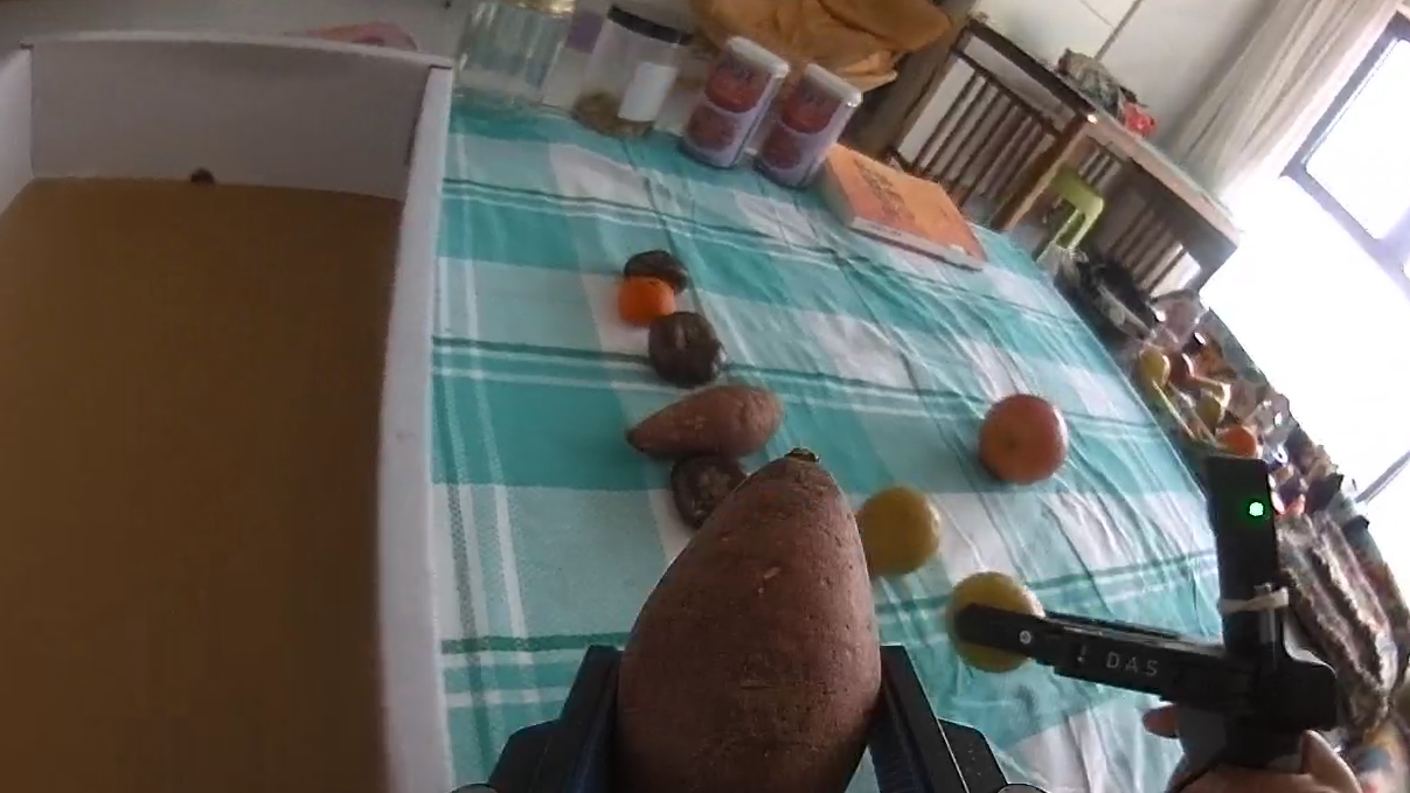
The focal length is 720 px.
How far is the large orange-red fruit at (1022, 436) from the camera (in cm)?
52.6
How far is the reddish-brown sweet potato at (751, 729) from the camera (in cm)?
10.8
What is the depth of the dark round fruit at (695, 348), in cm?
42.4
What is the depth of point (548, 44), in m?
0.512
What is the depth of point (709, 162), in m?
0.648
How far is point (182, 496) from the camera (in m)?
0.231
